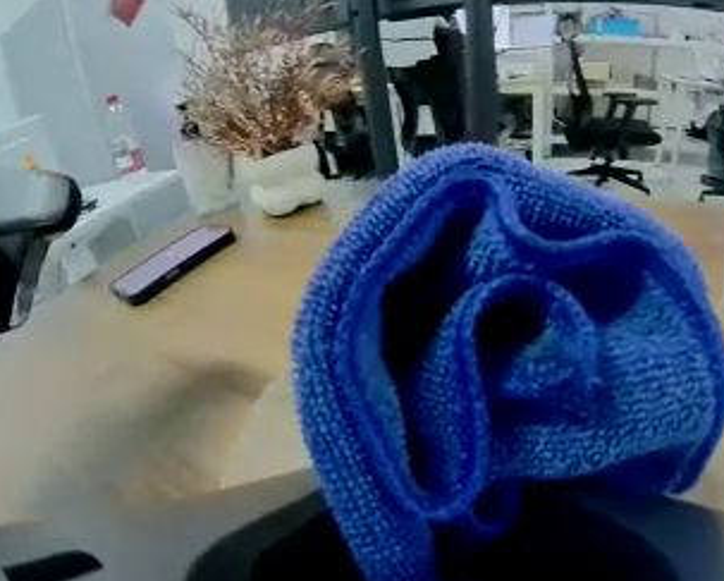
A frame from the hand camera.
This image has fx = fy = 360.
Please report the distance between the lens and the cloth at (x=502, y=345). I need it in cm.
6.9
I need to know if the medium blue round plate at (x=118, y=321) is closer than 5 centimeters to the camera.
Not in the image.
